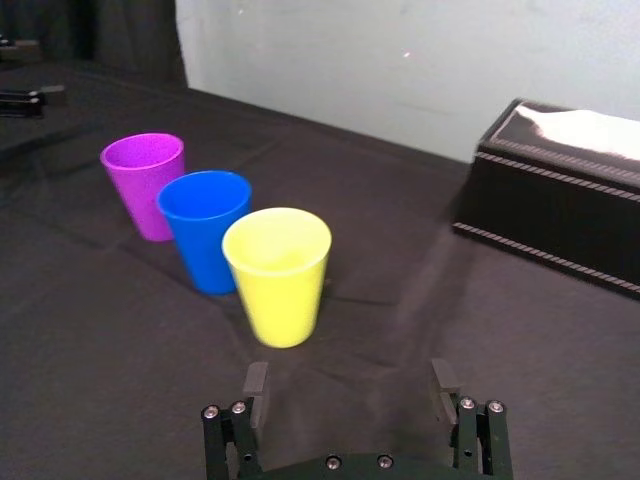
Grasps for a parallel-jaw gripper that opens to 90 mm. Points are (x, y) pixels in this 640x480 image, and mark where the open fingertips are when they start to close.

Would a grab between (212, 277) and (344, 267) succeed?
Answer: Yes

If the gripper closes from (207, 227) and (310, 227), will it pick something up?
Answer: No

